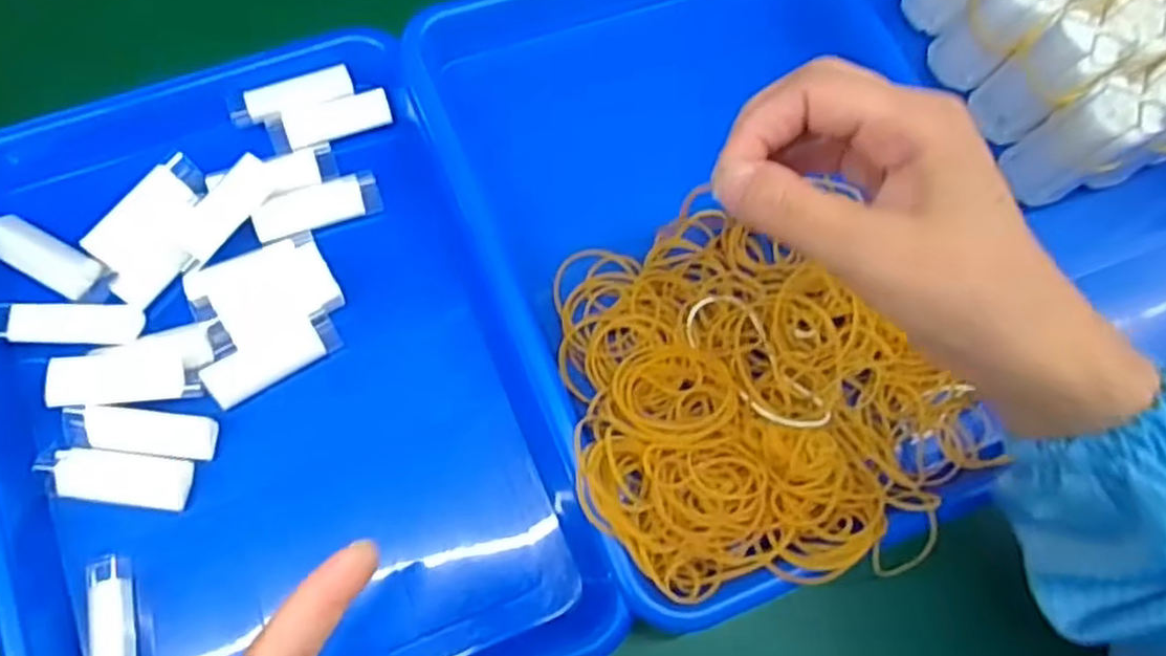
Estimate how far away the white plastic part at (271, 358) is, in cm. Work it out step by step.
Endpoints: (204, 390), (326, 321)
Real size ≈ 6.6 cm
Apparent size = sqrt((326 - 204)^2 + (390 - 321)^2) = 140 px
Focal length ≈ 760 px
Depth = focal length * real size / apparent size = 760 * 6.6 / 140 = 35.8 cm
